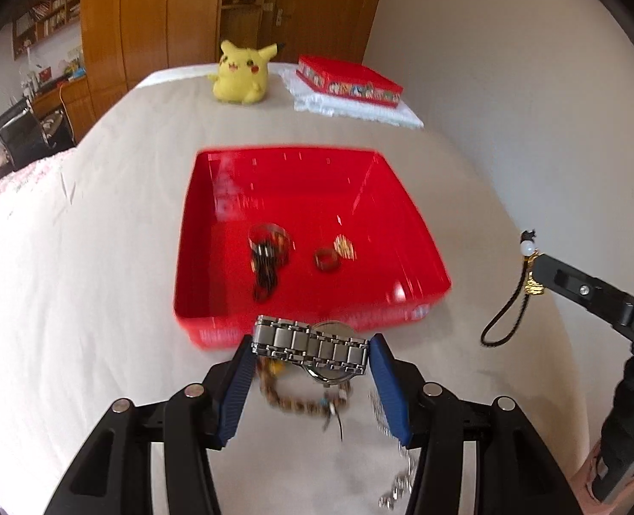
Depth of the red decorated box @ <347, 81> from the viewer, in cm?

54.4 centimetres

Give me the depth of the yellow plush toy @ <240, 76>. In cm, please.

45.0 centimetres

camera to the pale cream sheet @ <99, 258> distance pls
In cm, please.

24.7 centimetres

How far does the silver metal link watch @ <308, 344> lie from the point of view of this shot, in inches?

4.4 inches

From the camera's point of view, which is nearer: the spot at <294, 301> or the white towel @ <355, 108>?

The spot at <294, 301>

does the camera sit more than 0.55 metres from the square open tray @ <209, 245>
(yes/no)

No

